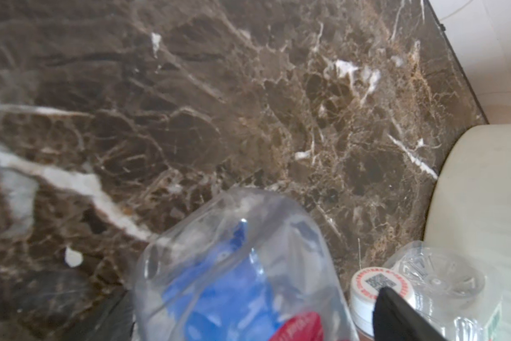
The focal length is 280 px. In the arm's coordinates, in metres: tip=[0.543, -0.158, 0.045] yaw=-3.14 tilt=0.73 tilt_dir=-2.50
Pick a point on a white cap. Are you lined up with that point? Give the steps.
White cap: pixel (372, 278)
Where the gripper would land if lowered vertically: (249, 307)
Error right in the image: about 0.081 m
Error up in the image: about -0.016 m (measured in the arm's xy plane; from this camera angle, the point appears above the landing spot)
Image right, in the arm's axes = (cos(yaw), sin(yaw)) = (cos(-3.14), sin(-3.14)) = (-1.000, -0.002)
Image up, in the arm's axes = (-sin(yaw), cos(yaw)) = (0.002, -1.000)
Move = error right * image right + error up * image up = 0.081 * (-1.000, -0.002) + (-0.016) * (0.002, -1.000) = (-0.081, 0.016) m
New position = tip + move = (0.543, -0.158) + (-0.081, 0.016) = (0.462, -0.142) m
Distance to move = sqrt((-0.081)^2 + 0.016^2) = 0.083 m
Lined up (within 0.02 m)? 0.083 >= 0.02, so no
